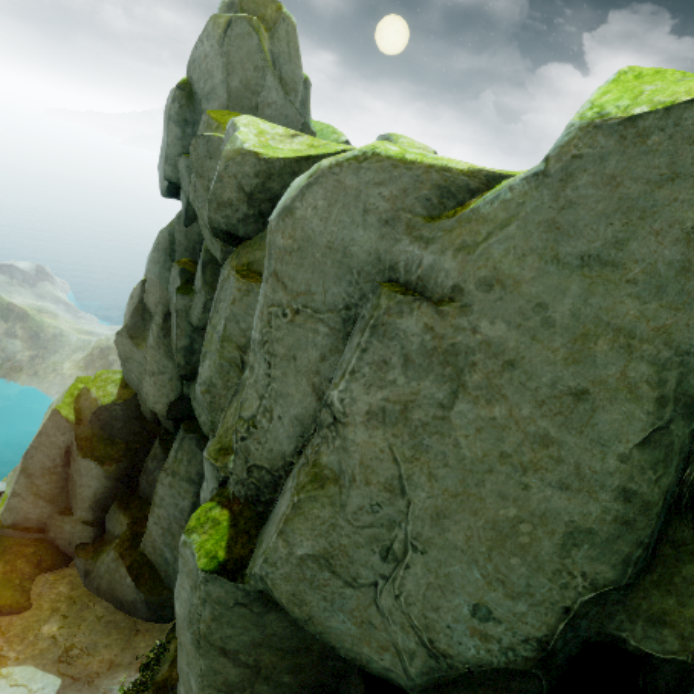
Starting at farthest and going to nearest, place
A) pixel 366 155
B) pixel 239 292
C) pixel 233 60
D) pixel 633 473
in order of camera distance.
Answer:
pixel 233 60
pixel 239 292
pixel 366 155
pixel 633 473

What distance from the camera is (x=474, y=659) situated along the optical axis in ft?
12.7

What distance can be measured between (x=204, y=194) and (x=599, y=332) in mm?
10068

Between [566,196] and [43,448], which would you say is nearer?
[566,196]

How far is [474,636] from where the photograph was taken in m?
3.84

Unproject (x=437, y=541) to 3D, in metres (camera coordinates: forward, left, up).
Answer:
(3.92, -0.73, -1.58)

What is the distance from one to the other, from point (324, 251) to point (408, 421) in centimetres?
180

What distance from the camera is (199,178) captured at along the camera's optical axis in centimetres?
1138

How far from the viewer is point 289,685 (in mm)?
5392

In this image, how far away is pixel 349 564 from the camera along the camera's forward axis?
170 inches

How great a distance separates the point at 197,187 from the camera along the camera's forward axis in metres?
11.6

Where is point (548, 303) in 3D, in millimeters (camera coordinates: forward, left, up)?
(3579, -1461, 313)

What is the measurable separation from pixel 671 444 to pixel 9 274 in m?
77.1

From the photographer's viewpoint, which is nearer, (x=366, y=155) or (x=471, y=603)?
(x=471, y=603)

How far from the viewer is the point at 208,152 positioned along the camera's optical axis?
35.5ft

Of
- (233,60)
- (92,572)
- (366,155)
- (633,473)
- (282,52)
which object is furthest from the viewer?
(92,572)

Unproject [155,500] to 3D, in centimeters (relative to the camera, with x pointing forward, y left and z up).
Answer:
(1723, 684, -548)

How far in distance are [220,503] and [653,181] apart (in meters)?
5.05

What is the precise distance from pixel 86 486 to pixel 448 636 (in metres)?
18.3

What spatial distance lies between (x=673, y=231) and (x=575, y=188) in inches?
27.1

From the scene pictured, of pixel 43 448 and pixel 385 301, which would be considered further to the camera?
pixel 43 448

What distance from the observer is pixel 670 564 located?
3.81m

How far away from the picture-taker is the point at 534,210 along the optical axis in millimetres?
3610
